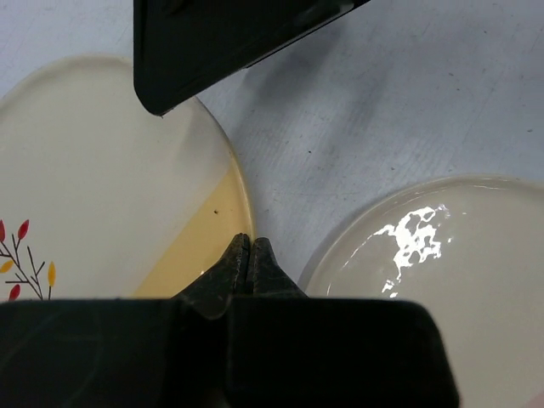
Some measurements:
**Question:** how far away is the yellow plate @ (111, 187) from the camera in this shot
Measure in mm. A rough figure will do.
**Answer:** 173

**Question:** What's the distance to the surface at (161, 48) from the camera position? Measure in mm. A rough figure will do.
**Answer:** 103

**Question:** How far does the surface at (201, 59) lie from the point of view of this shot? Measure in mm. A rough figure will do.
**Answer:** 96

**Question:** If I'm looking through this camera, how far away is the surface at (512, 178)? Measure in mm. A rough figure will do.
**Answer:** 196

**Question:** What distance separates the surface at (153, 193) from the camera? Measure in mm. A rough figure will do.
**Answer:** 166

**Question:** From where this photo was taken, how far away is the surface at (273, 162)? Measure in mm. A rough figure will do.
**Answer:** 212

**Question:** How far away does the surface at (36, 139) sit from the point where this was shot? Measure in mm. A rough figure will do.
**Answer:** 191

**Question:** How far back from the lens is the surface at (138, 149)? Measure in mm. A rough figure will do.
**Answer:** 168

